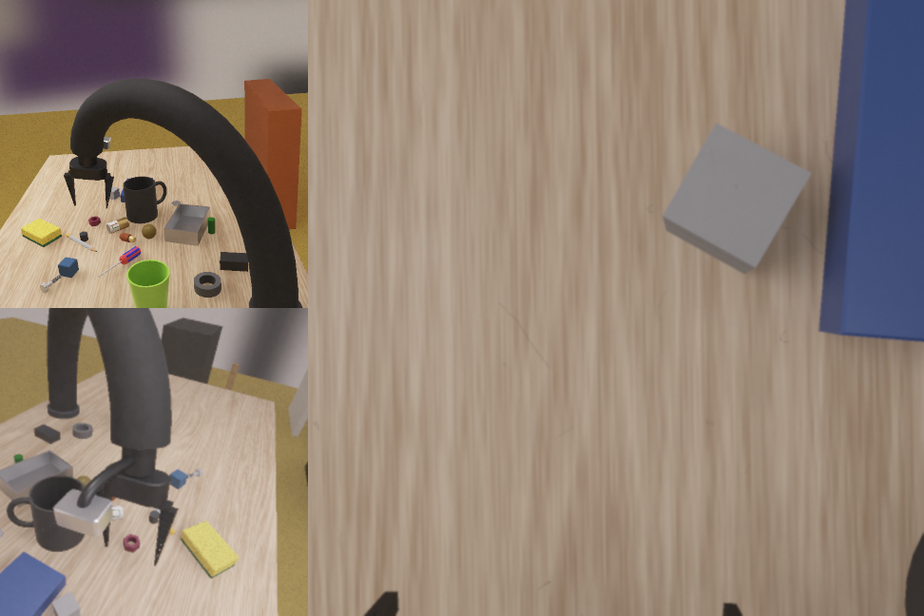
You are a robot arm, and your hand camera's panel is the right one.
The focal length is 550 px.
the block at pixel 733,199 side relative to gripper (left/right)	Right.
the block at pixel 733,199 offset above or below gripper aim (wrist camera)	Up 10 cm.
